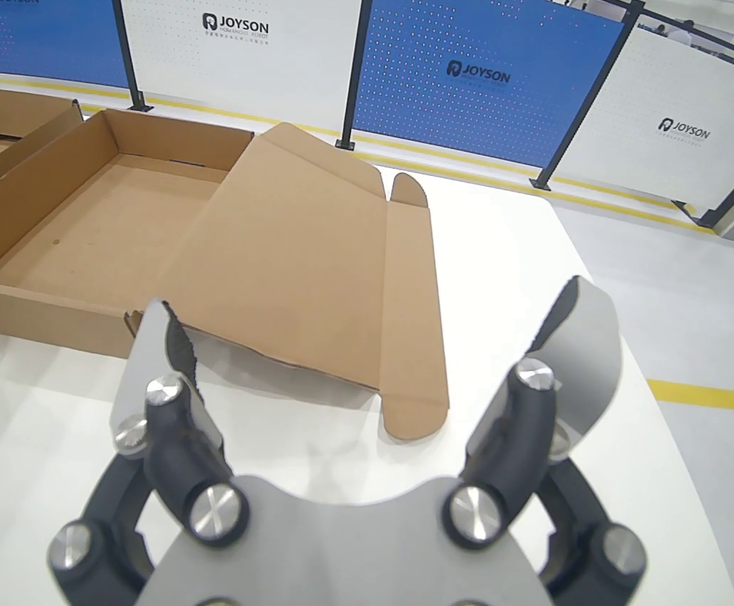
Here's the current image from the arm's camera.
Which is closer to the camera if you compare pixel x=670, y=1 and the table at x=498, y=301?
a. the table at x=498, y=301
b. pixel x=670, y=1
a
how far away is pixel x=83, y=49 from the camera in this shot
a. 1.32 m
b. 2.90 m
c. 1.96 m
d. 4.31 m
c
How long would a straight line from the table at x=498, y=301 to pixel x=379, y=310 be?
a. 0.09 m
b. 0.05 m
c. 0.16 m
c
